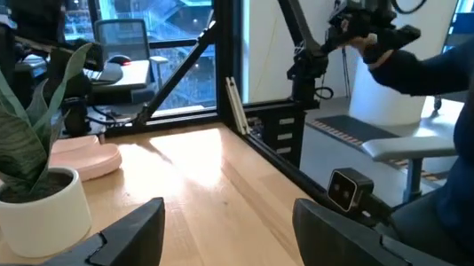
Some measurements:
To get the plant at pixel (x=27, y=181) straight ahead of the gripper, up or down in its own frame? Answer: Down
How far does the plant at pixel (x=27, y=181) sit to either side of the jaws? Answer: Left 8.3 inches
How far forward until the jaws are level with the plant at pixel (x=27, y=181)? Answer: 7.9 inches
